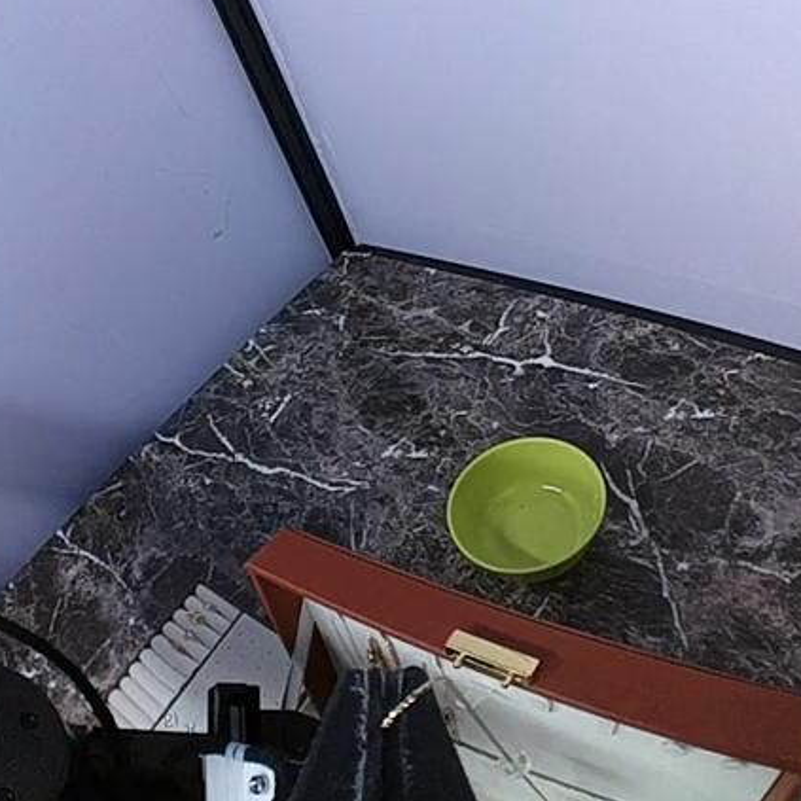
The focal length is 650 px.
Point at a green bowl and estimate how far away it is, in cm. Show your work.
Position in the image: (531, 500)
Edge pixels: (494, 571), (559, 442)
Size in pixels = sqrt((559 - 494)^2 + (571 - 442)^2) = 144 px
Physical size: about 10.6 cm
Depth = focal length * physical size / size in pixels = 650 * 10.6 / 144 = 47.8 cm
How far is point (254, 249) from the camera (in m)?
0.822
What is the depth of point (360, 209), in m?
0.842
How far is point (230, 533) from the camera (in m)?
0.573
